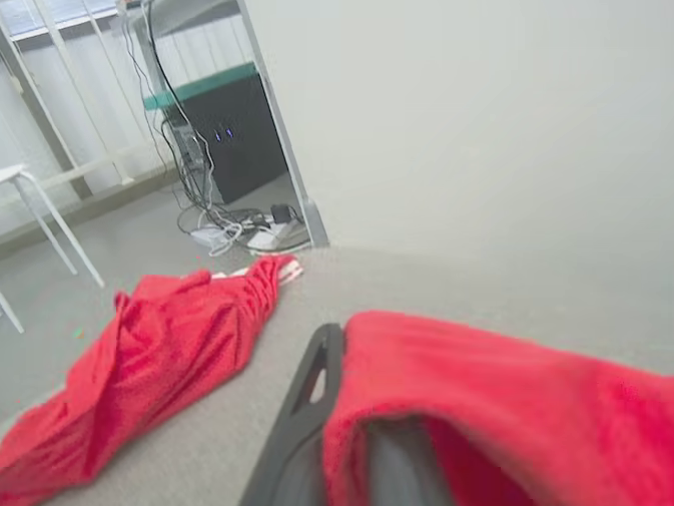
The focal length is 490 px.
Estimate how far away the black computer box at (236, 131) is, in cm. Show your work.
Physical size: about 45.3 cm
Endpoints: (219, 86), (257, 187)
Size in the image = sqrt((257 - 219)^2 + (187 - 86)^2) = 108 px
Distance from the camera = focal length * physical size / size in the image = 490 * 45.3 / 108 = 205.5 cm
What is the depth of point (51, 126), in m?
2.553
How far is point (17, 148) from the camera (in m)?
2.543
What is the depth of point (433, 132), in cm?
75.4
